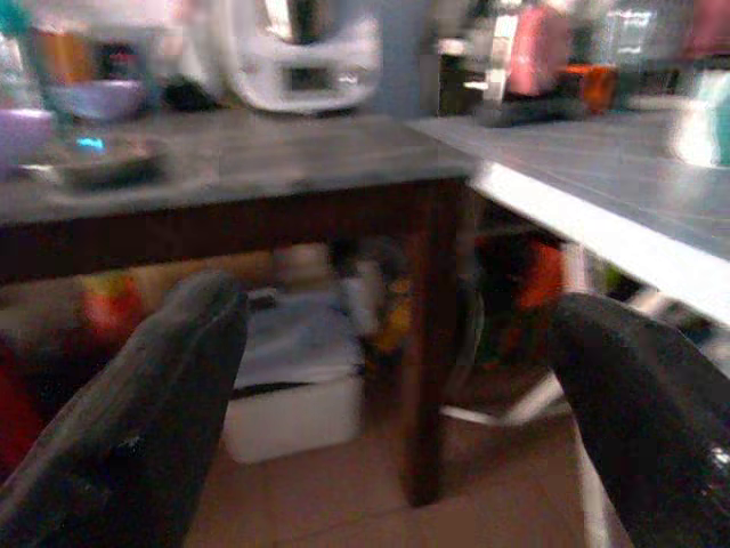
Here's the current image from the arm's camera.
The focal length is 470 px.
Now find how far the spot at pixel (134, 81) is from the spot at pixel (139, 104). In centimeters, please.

7 cm

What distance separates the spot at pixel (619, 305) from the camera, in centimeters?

9 cm

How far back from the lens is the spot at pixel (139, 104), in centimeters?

90 cm

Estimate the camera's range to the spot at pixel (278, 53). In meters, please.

0.85 m

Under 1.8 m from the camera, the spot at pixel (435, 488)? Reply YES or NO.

YES

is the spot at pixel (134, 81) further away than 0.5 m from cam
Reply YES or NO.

YES

